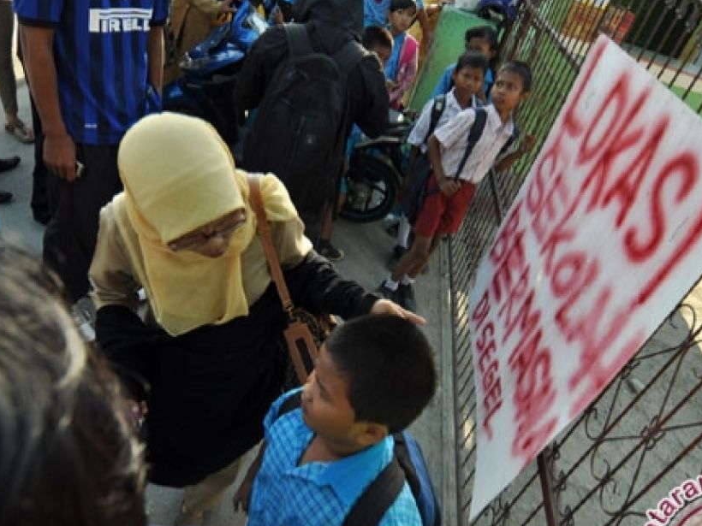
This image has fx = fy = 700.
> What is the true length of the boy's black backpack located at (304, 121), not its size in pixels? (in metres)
0.5
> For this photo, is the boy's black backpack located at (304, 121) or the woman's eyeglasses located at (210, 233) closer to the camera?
woman's eyeglasses
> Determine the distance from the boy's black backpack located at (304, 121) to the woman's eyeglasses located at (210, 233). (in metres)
0.8
